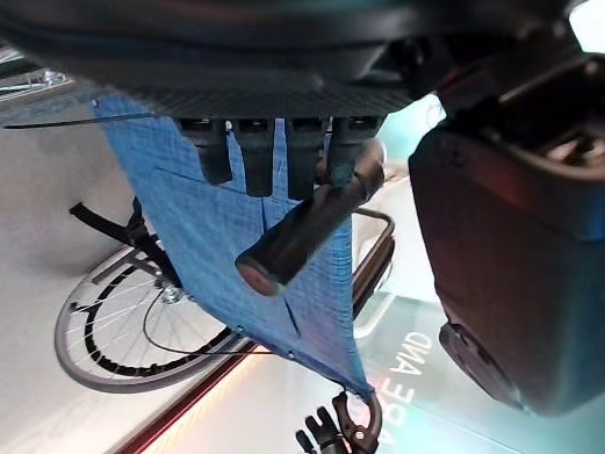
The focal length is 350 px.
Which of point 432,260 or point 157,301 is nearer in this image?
point 432,260

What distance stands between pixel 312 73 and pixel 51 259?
0.91 meters

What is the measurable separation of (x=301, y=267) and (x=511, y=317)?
3.22 inches

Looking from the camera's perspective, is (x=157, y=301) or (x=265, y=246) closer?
(x=265, y=246)

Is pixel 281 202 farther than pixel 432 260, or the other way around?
pixel 281 202

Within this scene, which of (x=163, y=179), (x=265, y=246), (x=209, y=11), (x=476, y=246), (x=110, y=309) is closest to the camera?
(x=209, y=11)

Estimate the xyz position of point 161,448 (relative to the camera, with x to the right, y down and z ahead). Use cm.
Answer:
(-49.9, 78.7, 121.7)

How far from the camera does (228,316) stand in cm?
69.6

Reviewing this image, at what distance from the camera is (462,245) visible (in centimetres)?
7.3

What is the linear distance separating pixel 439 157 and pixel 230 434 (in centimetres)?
145.6

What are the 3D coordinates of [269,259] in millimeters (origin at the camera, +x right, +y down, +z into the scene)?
(-13, 12, 135)

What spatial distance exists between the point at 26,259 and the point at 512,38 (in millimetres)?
916

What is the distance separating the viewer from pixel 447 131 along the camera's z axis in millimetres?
68

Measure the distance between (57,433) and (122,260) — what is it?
48.0 cm

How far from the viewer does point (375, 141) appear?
0.550 feet

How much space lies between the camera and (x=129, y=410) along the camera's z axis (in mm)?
1102

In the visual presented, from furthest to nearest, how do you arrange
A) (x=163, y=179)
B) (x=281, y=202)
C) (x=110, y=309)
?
(x=110, y=309), (x=163, y=179), (x=281, y=202)

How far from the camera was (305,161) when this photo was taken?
131 millimetres

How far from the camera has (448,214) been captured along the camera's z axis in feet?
0.24

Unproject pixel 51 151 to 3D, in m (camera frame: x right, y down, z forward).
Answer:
(-0.520, -0.157, 0.718)

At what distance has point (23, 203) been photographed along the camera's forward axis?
27.50 inches

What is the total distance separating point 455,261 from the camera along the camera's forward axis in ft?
0.25

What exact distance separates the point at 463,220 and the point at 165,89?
61 mm
